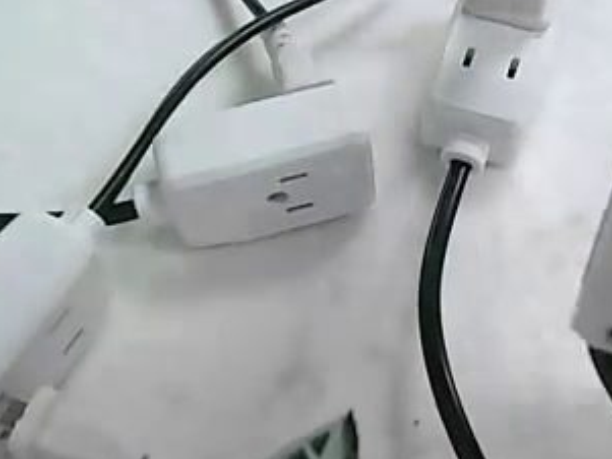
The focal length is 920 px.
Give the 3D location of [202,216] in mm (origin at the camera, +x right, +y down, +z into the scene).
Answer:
(-25, -3, 225)

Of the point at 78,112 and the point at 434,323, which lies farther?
the point at 78,112

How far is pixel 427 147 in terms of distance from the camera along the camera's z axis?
0.251 metres

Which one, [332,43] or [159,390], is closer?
[159,390]

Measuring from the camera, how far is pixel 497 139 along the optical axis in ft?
0.771

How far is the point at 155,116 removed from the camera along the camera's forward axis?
24.6cm

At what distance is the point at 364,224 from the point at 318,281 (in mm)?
21

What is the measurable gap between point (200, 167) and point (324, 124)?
3.0 centimetres

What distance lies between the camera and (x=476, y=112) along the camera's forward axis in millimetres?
231

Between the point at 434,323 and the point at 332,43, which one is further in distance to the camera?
the point at 332,43

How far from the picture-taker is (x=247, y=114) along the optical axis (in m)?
0.224

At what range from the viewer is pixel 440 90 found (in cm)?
23.6

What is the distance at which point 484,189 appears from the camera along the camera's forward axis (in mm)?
243

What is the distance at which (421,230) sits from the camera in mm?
236

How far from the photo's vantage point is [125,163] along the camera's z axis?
239mm

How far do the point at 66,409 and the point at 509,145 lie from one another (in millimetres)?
125

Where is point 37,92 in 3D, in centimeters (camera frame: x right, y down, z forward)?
(-7.4, -3.8, 27.0)

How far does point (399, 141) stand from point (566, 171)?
4.6cm

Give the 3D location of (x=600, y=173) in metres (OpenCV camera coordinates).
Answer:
(0.080, -0.015, 0.243)

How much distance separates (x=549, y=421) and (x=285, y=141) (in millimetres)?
90

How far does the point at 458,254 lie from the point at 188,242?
0.068m
